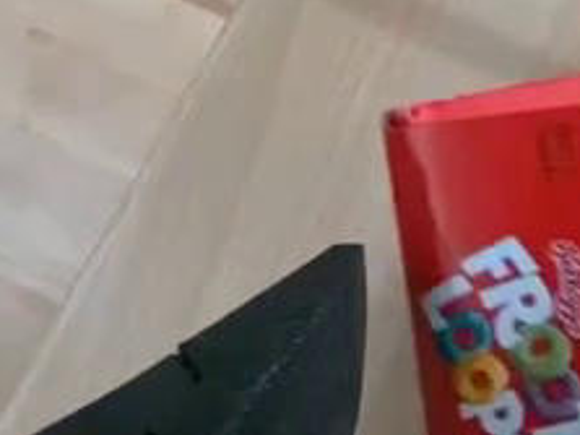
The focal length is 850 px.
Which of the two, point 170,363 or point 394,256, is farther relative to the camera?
point 394,256

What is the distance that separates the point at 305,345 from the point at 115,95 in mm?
357

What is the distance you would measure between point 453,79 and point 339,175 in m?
0.043

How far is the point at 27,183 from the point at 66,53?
6.4 centimetres

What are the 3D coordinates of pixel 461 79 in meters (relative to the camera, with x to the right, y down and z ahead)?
(0.049, -0.040, 0.238)

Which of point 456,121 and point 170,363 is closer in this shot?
point 170,363

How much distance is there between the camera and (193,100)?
10.09 inches

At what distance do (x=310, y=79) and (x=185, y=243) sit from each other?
0.058 meters

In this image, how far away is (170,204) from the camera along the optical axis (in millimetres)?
253

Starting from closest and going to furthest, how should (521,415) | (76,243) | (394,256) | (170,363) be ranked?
(170,363), (521,415), (394,256), (76,243)

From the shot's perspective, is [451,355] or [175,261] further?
[175,261]

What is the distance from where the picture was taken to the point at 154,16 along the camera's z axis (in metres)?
0.423

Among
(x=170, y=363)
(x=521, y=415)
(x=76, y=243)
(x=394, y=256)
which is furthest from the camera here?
(x=76, y=243)

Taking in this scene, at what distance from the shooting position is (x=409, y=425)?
0.748 feet

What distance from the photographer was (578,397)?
0.318 ft

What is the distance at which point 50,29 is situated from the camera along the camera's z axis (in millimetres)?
433

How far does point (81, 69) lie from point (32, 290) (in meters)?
0.104

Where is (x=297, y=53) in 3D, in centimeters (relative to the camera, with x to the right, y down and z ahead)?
(0.3, -4.8, 25.0)

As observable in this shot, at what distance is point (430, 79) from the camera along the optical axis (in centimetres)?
24.0

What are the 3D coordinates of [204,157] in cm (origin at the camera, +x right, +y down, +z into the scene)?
(-2.3, -1.8, 25.3)

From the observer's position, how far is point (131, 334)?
25.0 cm

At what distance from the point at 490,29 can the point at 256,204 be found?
84 mm

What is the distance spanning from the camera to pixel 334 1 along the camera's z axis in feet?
0.820
